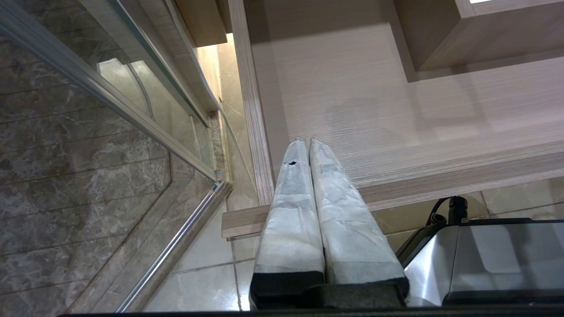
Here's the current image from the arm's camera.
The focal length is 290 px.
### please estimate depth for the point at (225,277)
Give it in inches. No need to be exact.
It's about 21 inches away.

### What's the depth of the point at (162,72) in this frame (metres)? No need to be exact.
That's 0.39 metres.

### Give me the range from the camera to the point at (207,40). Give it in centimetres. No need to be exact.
That's 46 centimetres.

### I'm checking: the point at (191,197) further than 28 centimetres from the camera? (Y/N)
Y

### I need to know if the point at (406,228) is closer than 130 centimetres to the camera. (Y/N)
Y

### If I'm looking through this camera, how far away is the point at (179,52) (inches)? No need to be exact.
Somewhere near 16 inches.

